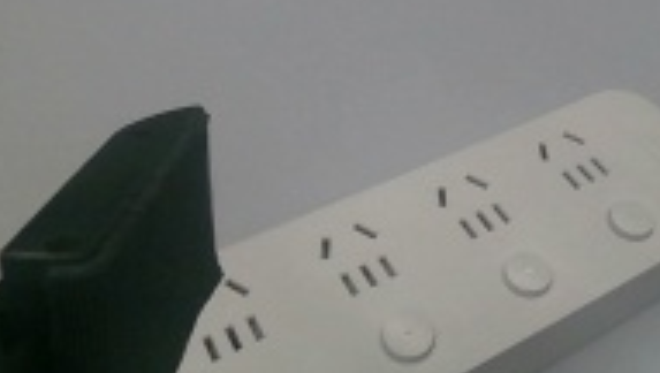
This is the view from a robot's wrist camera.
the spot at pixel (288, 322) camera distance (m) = 0.213
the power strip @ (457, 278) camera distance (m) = 0.222
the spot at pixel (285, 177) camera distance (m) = 0.285
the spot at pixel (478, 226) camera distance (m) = 0.234
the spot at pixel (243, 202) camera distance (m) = 0.278
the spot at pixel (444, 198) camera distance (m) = 0.240
